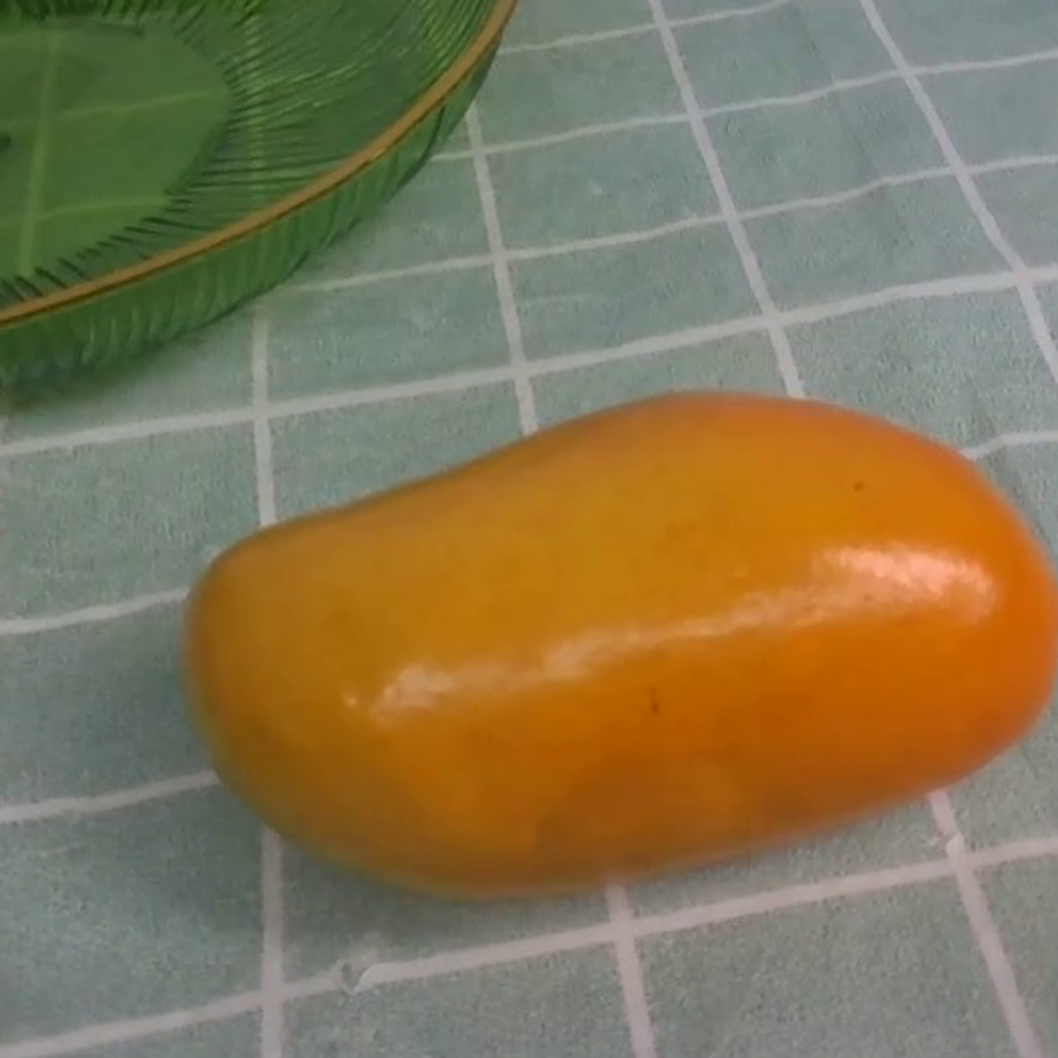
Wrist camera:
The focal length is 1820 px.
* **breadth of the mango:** 63 millimeters
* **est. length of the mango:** 112 millimeters
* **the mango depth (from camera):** 226 millimeters
